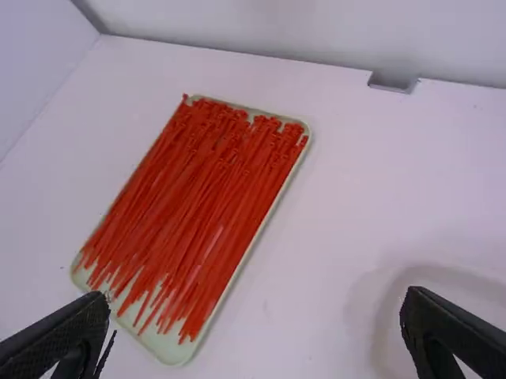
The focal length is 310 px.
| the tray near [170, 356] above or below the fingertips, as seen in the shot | below |
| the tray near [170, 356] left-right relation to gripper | left |
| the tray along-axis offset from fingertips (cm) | 18.6 |
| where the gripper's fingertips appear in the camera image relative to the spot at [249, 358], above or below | above |
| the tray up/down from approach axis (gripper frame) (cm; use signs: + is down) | 27.9 |
